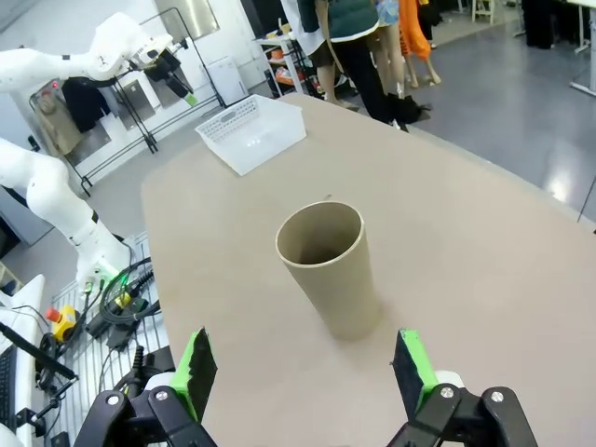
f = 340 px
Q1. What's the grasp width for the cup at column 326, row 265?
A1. approx. 7.5 centimeters

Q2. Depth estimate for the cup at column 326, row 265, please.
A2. approx. 28.6 centimeters

